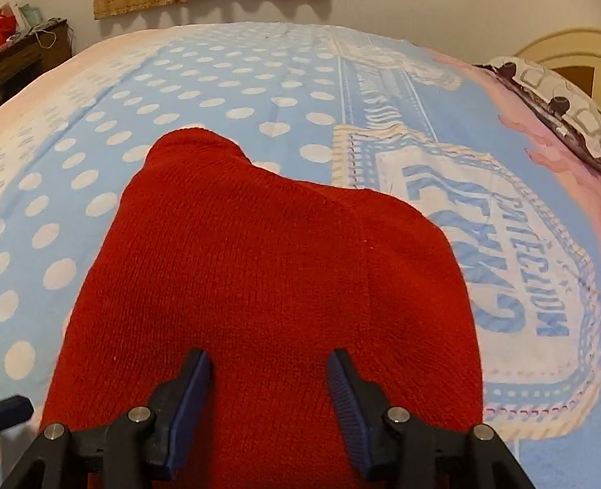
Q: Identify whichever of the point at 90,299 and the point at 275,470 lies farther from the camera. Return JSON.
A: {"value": "point at 90,299"}
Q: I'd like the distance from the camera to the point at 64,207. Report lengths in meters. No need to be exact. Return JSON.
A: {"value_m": 0.21}
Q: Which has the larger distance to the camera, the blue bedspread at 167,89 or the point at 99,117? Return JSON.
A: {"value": "blue bedspread at 167,89"}
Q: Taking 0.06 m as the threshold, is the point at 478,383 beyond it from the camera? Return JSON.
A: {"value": true}
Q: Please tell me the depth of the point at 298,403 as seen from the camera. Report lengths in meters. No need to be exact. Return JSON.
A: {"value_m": 0.10}
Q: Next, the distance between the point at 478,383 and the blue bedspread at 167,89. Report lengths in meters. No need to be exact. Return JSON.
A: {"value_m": 0.48}
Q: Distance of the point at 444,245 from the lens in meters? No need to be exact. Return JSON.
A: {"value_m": 0.16}
